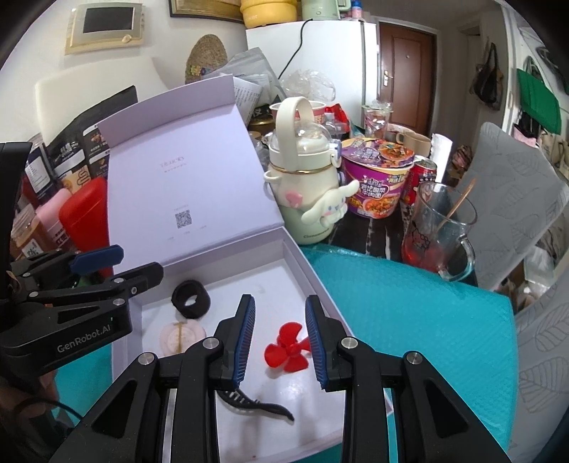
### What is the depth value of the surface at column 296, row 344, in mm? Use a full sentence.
The surface at column 296, row 344 is at a depth of 182 mm.

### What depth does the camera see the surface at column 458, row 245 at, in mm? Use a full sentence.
From where the picture was taken, the surface at column 458, row 245 is about 195 mm away.

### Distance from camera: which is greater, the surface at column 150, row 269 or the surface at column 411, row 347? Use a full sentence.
Depth comparison of the surface at column 150, row 269 and the surface at column 411, row 347: the farther is the surface at column 411, row 347.

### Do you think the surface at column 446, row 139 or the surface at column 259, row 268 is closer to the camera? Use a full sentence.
Of the surface at column 446, row 139 and the surface at column 259, row 268, the lower depth value goes to the surface at column 259, row 268.

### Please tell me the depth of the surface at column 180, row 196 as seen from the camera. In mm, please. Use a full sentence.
From the viewpoint of this photo, the surface at column 180, row 196 is 244 mm away.

